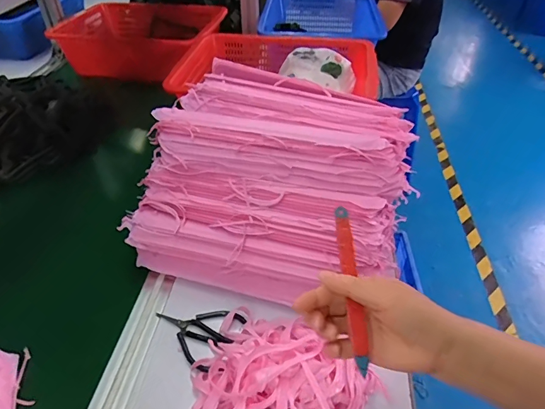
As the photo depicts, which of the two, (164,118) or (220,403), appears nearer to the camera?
(220,403)

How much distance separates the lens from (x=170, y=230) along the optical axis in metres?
0.54

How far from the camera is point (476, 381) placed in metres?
0.35

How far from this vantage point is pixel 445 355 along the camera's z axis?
34.7 centimetres

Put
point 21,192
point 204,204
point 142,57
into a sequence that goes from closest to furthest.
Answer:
point 204,204, point 21,192, point 142,57

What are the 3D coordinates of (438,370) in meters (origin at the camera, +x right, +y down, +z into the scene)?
(0.141, 0.141, 0.354)

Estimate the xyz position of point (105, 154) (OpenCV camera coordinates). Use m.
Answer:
(-0.551, -0.164, 1.382)

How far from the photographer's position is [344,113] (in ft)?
1.96

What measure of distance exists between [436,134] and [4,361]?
2191 mm

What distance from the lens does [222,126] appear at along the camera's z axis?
0.55 metres

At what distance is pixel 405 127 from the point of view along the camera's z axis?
0.57 metres

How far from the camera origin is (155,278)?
58.1cm

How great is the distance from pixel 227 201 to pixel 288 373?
218 millimetres

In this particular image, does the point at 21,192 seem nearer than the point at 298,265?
No

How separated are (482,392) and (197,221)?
35.5 cm

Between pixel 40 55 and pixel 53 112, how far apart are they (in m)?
0.40

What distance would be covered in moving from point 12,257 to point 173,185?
1.189 ft

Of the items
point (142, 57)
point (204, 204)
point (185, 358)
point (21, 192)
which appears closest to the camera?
point (185, 358)

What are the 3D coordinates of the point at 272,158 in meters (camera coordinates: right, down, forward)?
(0.000, -0.058, 0.529)

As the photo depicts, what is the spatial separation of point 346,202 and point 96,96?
935 millimetres

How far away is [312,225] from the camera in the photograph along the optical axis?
0.50 meters

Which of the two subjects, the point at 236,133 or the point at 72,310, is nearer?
the point at 236,133

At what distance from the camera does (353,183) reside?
20.14 inches
